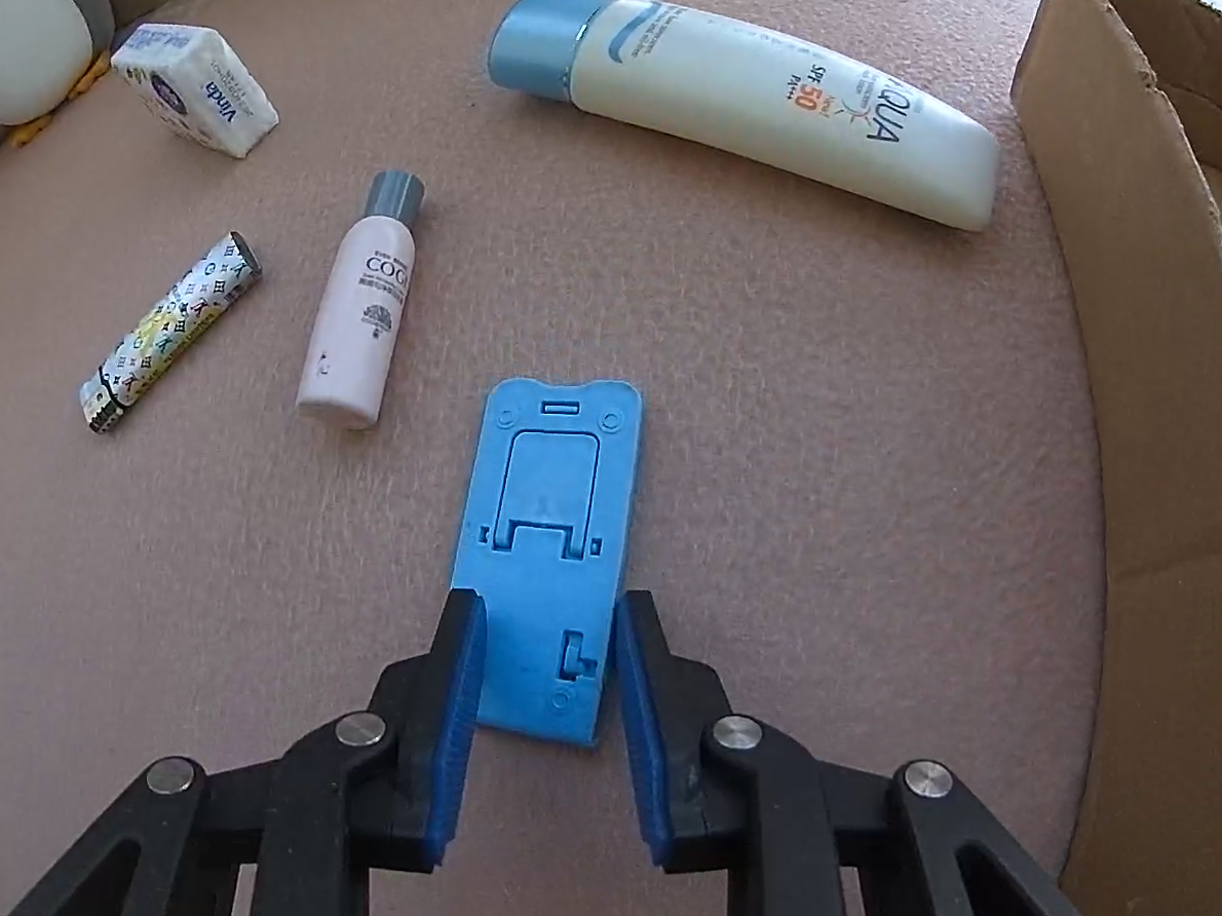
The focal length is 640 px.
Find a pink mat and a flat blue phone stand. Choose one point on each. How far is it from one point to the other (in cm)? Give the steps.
Pink mat: pixel (801, 456), depth ≈ 12.7 cm
Flat blue phone stand: pixel (554, 498), depth ≈ 13.1 cm
Gap across the image ≈ 5.3 cm
Depth gap = 13.1 − 12.7 = 0.4 cm
Straight-line distance = √(gap across the image² + depth gap²) = √(5.3² + 0.4²) = 5.3 cm
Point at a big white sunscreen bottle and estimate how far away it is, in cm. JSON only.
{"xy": [769, 97], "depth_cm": 12.8}
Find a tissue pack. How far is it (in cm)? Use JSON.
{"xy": [194, 87], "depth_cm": 16.8}
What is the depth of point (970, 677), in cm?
10.4
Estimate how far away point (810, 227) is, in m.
0.142
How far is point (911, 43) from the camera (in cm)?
15.3
